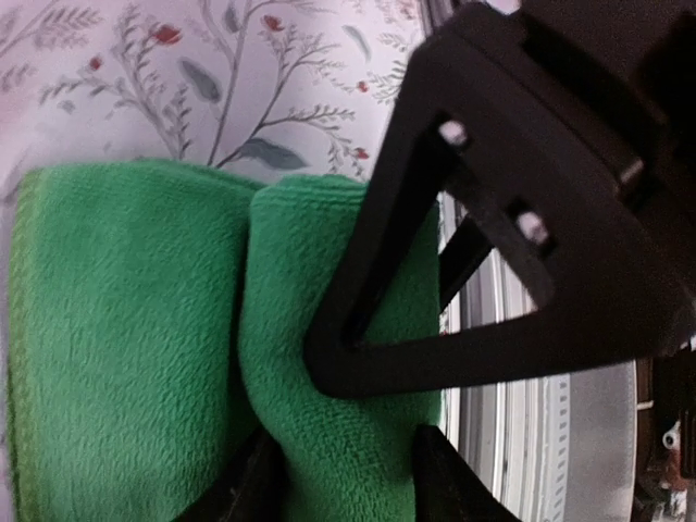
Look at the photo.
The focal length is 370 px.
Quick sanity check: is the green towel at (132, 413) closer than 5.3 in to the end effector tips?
yep
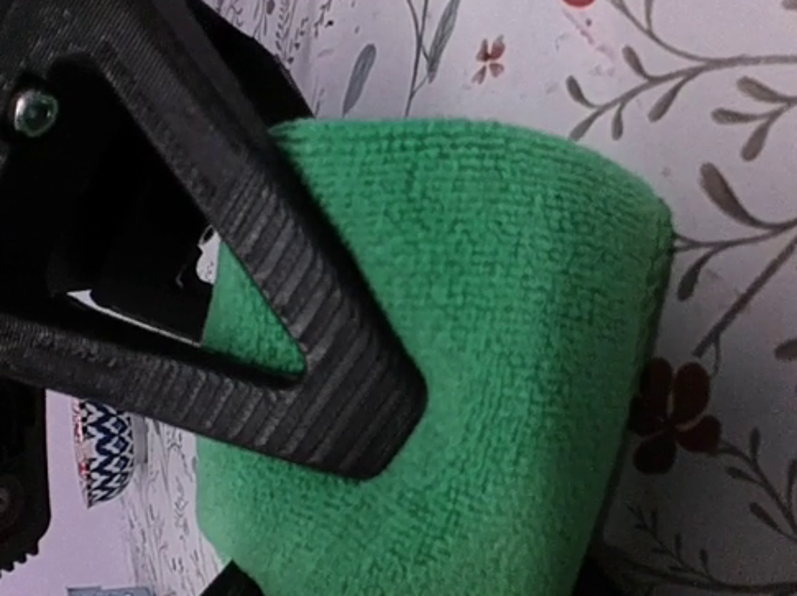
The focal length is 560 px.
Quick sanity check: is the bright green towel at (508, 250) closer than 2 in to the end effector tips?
nope
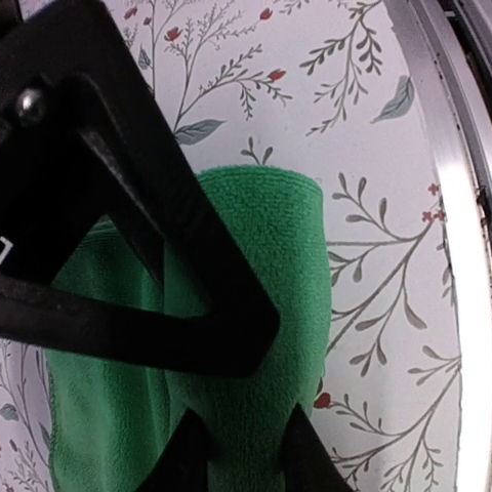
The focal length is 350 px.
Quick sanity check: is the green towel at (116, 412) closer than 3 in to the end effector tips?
yep
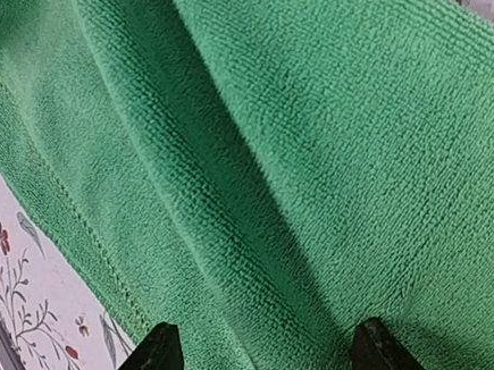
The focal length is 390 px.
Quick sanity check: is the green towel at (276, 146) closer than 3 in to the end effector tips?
yep
